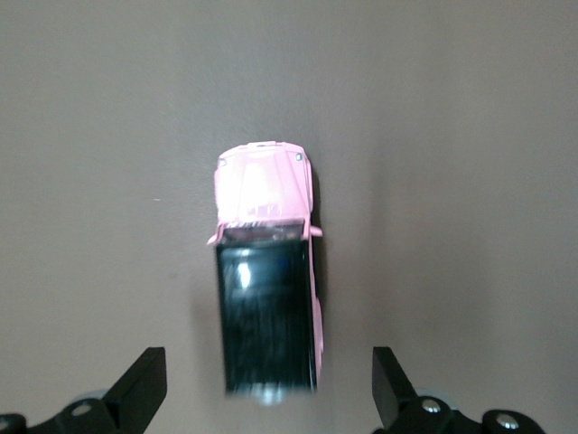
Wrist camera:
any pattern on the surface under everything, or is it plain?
It's plain grey with no printed pattern, just some soft shadows and reflections.

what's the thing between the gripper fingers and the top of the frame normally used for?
playing with, as a toy

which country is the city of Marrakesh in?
Morocco

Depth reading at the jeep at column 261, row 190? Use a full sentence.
From the lens, the jeep at column 261, row 190 is about 171 millimeters away.

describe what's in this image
A top-down view of a pink toy car with a black roof on a plain grey surface, with two black gripper fingers at the bottom edge.

